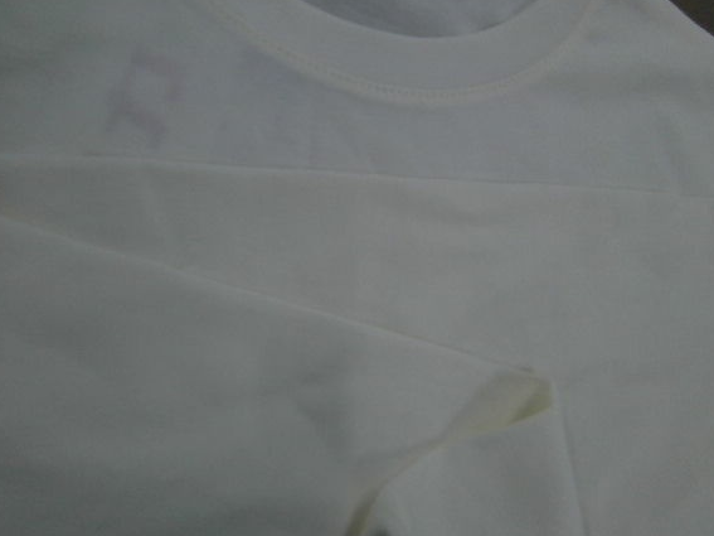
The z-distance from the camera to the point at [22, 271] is 150 mm.
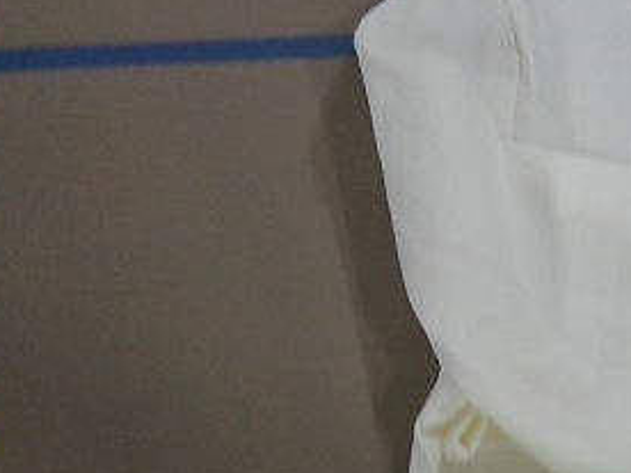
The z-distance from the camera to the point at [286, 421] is 422 mm.
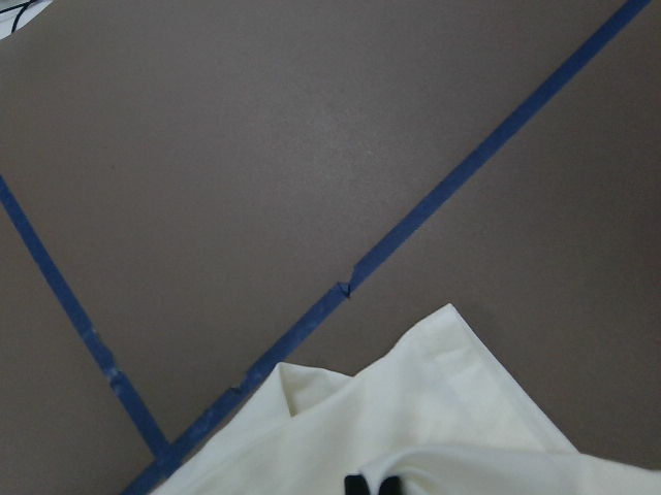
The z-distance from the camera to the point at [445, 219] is 256 mm.
